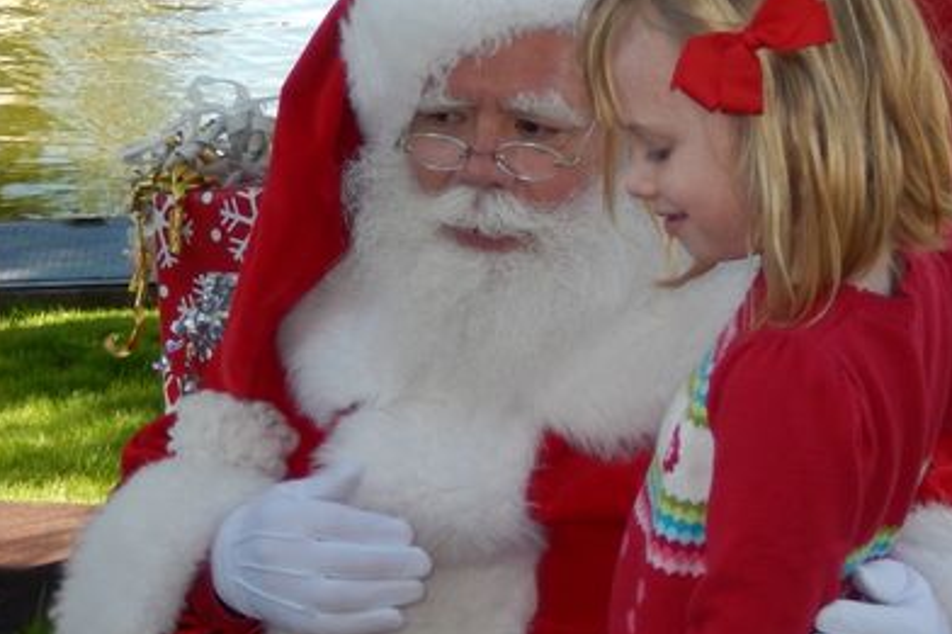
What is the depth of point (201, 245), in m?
2.783
